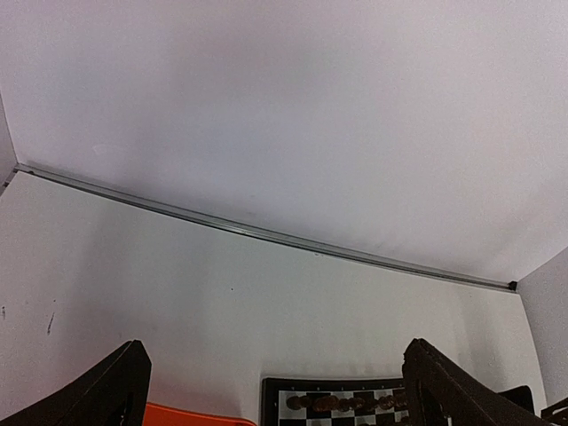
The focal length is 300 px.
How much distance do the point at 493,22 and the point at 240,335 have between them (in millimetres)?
441

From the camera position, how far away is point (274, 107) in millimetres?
308

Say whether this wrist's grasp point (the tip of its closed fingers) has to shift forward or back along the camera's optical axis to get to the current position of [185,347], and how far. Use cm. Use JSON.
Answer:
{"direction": "forward", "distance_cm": 20.4}

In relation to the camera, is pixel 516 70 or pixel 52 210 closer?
pixel 516 70

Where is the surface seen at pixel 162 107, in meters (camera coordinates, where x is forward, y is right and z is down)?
(0.306, -0.125, -0.111)

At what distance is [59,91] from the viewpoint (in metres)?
0.278

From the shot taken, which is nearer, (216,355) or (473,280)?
(216,355)

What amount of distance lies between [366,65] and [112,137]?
30.6 centimetres

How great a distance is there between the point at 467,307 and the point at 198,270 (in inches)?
20.08

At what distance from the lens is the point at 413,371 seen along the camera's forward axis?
0.084m

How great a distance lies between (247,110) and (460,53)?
237 millimetres

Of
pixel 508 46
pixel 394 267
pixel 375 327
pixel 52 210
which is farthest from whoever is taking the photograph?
pixel 394 267

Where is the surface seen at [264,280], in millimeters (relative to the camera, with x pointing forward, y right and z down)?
(388, -14, 95)

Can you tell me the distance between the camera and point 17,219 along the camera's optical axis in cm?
29.6

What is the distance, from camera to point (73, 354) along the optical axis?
0.790 feet

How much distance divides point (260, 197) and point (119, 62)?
0.814 feet

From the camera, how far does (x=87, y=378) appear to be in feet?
0.210

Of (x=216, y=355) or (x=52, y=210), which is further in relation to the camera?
(x=52, y=210)

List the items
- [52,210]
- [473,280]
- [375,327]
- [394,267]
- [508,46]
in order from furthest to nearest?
1. [473,280]
2. [394,267]
3. [375,327]
4. [52,210]
5. [508,46]

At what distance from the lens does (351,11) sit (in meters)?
0.227

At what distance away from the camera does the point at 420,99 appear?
0.950 feet

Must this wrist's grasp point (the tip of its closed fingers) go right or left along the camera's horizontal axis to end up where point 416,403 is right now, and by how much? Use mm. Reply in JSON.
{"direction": "right", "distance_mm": 47}

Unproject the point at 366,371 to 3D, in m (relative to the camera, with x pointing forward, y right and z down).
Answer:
(0.350, 0.120, 0.217)

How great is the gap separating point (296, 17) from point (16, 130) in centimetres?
40.3

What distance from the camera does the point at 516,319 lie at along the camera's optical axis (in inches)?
21.16

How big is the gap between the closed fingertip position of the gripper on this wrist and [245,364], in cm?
25.1

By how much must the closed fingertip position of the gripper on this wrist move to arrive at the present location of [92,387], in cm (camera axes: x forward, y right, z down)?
(-3.3, -4.8, -0.5)
